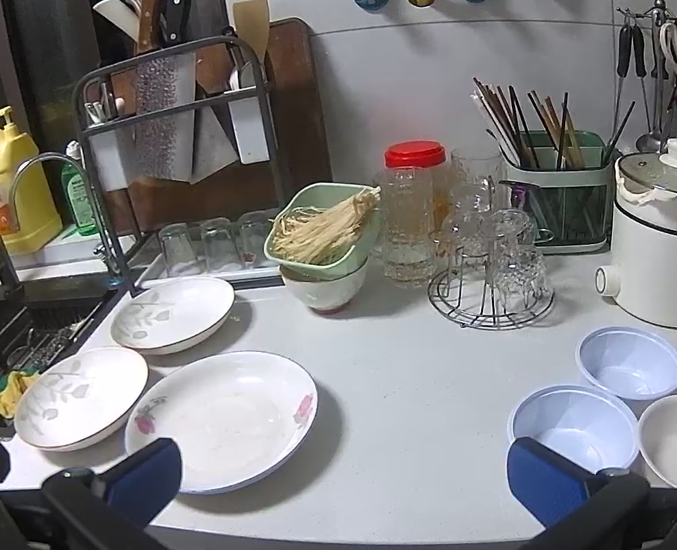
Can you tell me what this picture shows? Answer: It shows a kitchen scene with plates, bowls, glassware and utensils, and two blue-padded gripper fingers reaching in from the bottom edge.
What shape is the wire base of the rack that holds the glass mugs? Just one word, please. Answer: Round
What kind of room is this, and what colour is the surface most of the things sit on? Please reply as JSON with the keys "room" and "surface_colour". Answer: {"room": "kitchen", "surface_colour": "white"}
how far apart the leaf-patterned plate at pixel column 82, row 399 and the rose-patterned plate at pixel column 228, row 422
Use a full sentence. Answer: From the leaf-patterned plate at pixel column 82, row 399 to the rose-patterned plate at pixel column 228, row 422 it is 0.222m.
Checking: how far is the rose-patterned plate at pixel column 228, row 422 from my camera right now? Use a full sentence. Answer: The estimated depth of the rose-patterned plate at pixel column 228, row 422 from the camera is 0.498m.
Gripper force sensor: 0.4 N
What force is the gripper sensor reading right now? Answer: The gripper force sensor reads 0.4 N.
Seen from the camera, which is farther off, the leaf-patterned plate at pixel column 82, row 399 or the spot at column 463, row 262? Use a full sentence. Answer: Between the leaf-patterned plate at pixel column 82, row 399 and the spot at column 463, row 262, the greater distance from the camera belongs to the spot at column 463, row 262.
